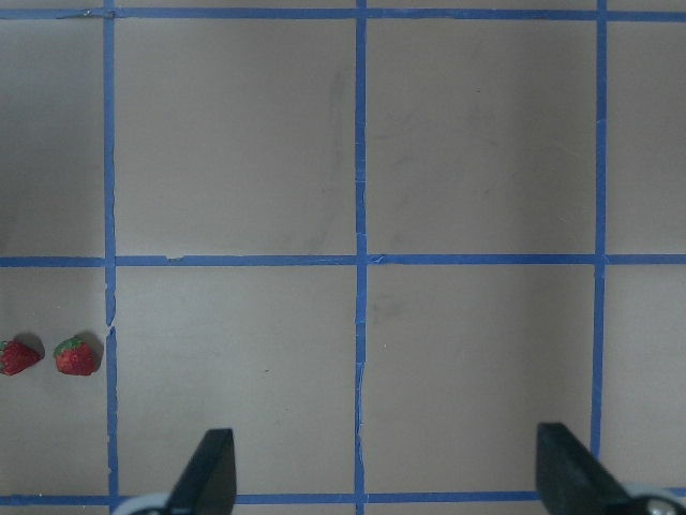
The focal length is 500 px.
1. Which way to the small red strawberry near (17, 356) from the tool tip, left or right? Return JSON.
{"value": "left"}
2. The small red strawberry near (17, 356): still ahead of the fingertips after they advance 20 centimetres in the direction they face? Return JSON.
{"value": true}
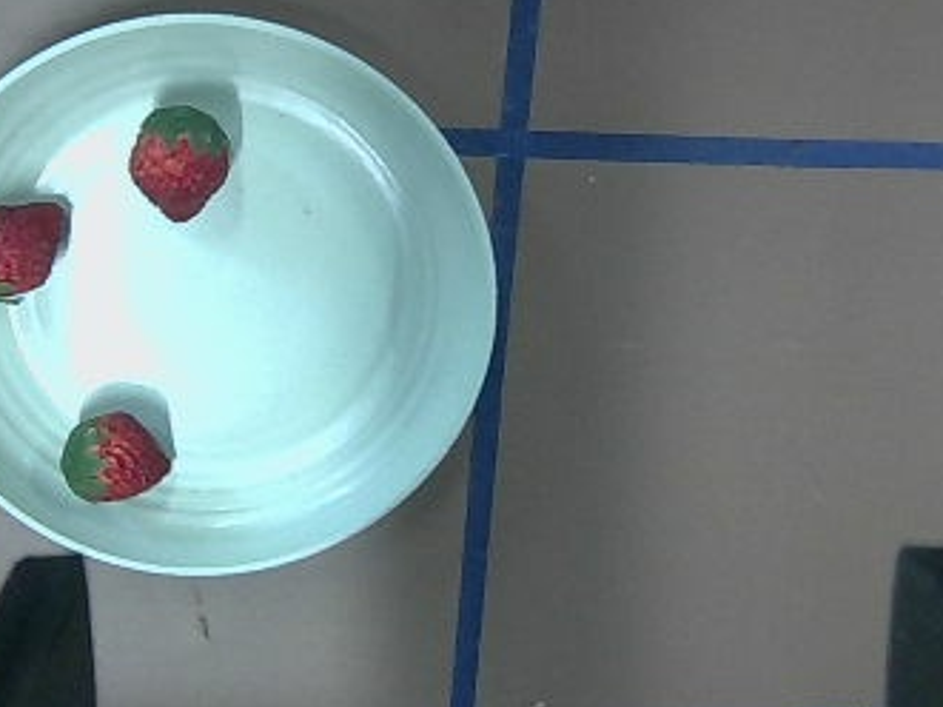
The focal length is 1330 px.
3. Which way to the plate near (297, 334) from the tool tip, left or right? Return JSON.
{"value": "left"}
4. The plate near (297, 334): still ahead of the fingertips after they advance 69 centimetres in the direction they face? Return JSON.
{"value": false}
